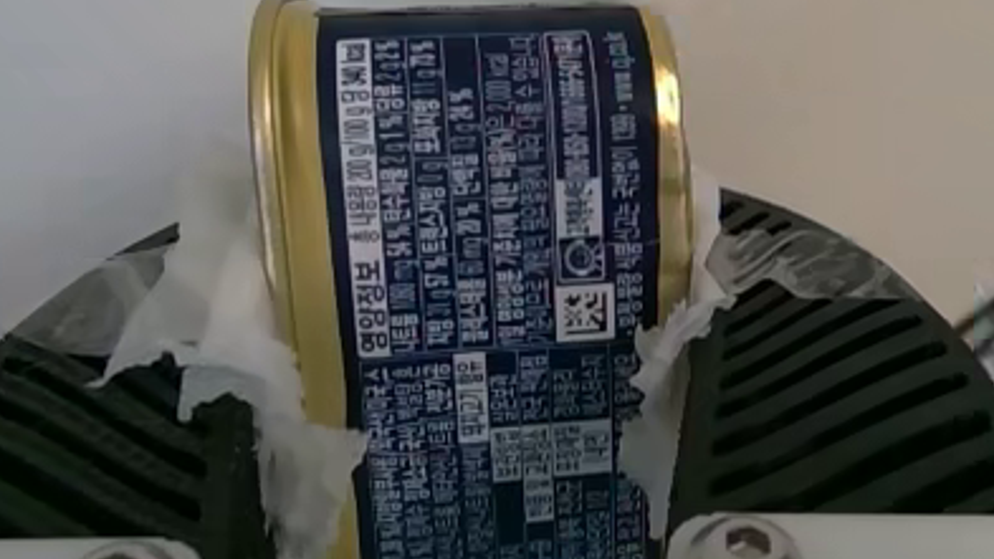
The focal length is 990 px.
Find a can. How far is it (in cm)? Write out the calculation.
Pixel: (476, 193)
Endpoints: (300, 358), (657, 320)
Apparent size = sqrt((657 - 300)^2 + (358 - 320)^2) = 359 px
True size ≈ 3.9 cm
Distance from the camera = focal length * true size / apparent size = 990 * 3.9 / 359 = 10.8 cm
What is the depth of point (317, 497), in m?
0.105
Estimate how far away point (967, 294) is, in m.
0.316
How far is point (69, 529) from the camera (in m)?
0.080
